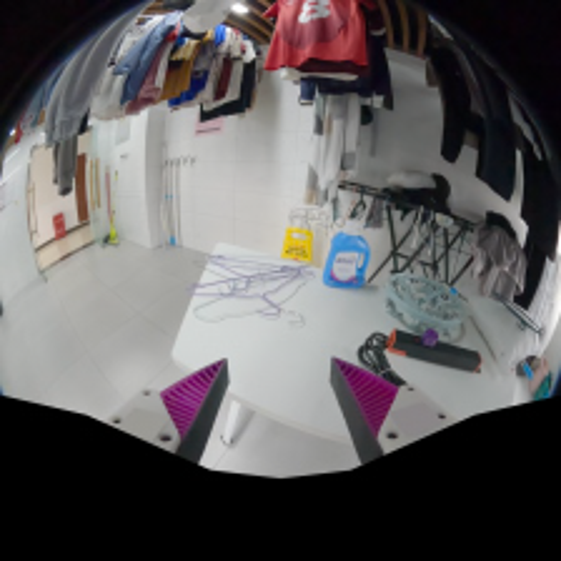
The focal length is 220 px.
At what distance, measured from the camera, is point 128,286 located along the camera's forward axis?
6.121 feet

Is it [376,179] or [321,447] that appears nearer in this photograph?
[321,447]

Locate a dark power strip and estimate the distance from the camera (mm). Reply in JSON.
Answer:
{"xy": [427, 349], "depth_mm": 432}

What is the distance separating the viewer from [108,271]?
80.44 inches

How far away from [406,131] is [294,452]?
2243 millimetres

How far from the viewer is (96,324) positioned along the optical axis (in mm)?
1351

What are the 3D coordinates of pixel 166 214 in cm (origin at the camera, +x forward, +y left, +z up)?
(240.8, 143.7, 82.5)

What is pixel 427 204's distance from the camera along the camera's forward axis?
1015 millimetres

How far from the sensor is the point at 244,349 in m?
0.460

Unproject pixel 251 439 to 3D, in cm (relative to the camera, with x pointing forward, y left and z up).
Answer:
(92.1, 15.3, -84.6)

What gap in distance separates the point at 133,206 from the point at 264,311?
2.697 meters

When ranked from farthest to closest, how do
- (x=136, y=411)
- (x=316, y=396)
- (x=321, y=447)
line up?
(x=321, y=447), (x=316, y=396), (x=136, y=411)

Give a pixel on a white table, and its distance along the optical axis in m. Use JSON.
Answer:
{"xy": [254, 351], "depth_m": 0.458}

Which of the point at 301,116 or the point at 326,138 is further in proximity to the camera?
the point at 301,116

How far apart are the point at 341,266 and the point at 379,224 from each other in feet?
2.821

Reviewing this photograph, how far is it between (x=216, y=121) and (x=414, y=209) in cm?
191.1

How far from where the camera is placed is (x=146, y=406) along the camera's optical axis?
0.075m

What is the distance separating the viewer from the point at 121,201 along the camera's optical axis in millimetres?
2304

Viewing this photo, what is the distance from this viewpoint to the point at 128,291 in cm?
180.4
